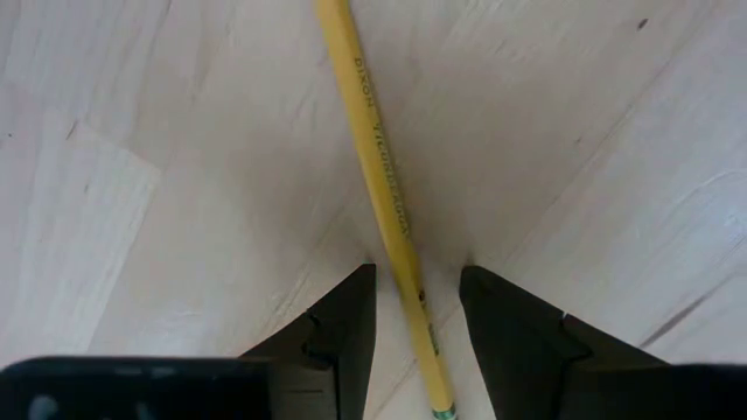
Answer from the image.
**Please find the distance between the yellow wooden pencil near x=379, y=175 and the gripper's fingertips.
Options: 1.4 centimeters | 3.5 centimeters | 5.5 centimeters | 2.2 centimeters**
3.5 centimeters

